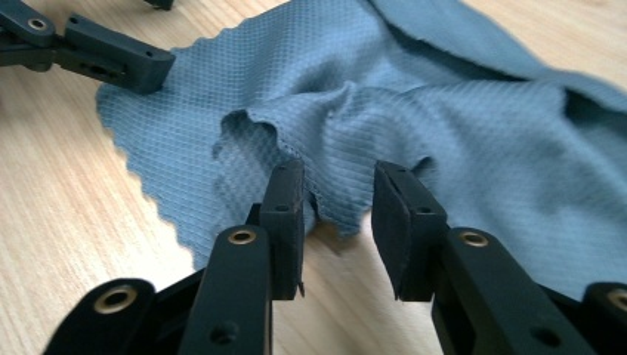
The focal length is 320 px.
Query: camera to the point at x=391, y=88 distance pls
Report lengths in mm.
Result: 151 millimeters
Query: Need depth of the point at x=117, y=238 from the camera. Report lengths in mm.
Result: 124 millimeters
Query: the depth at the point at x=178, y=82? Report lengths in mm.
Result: 160 millimeters
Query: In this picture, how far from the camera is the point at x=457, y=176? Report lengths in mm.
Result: 119 millimeters
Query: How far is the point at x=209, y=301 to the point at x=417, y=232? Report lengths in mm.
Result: 45 millimeters
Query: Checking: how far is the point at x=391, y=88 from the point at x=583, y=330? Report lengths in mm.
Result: 118 millimeters
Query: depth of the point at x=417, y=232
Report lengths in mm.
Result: 71 millimeters
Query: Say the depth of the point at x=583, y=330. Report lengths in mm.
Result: 56 millimeters
